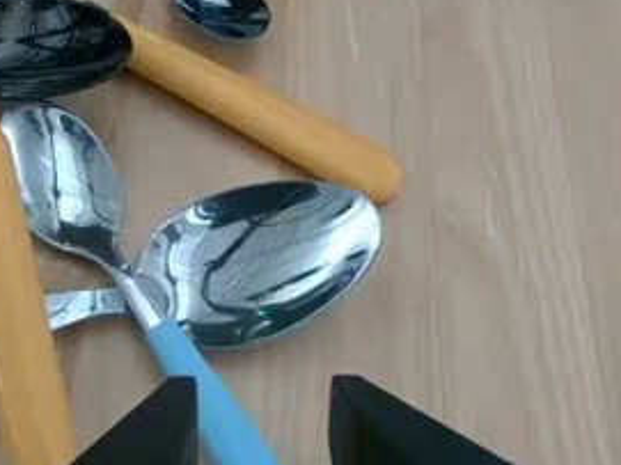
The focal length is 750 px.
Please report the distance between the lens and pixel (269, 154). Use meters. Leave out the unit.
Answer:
0.216
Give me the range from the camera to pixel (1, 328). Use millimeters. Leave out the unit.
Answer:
152
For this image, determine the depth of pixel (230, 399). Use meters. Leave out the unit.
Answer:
0.171
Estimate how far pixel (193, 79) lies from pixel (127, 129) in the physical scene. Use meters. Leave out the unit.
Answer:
0.024
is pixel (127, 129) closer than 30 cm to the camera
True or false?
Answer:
true
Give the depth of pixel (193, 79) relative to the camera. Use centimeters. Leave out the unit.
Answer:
21.2
